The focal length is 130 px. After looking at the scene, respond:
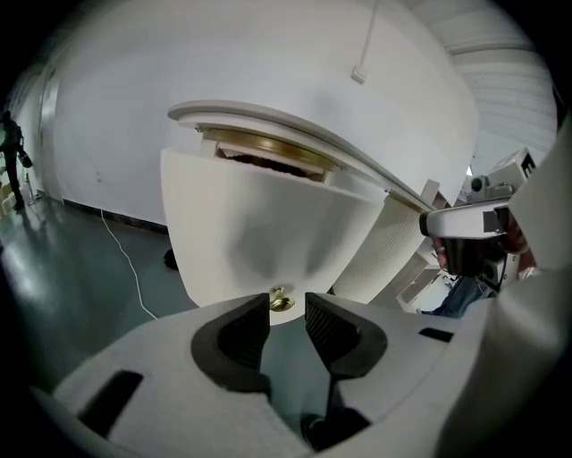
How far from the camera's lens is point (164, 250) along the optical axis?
0.768 metres

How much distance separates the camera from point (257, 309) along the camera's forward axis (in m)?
0.082

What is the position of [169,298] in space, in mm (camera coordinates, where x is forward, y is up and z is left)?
(549, -378, 613)

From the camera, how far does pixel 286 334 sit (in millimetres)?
581

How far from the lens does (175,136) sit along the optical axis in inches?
21.75

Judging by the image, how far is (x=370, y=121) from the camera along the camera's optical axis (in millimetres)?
614

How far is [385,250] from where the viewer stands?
0.587 metres

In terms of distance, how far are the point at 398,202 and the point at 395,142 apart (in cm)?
55.4

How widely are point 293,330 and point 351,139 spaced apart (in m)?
1.118

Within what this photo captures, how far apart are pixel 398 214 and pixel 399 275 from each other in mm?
824

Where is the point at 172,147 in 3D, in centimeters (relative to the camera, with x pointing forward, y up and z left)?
(57.8, 46.7, 63.6)

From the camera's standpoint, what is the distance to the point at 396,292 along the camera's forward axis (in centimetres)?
95.0

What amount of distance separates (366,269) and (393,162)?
0.781 metres

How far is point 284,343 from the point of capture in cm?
54.6

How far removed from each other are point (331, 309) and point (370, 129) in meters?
1.009

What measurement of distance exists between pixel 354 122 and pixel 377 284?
94.7cm

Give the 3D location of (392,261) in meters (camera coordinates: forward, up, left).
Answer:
(0.570, -0.171, -0.559)

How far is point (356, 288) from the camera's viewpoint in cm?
72.4
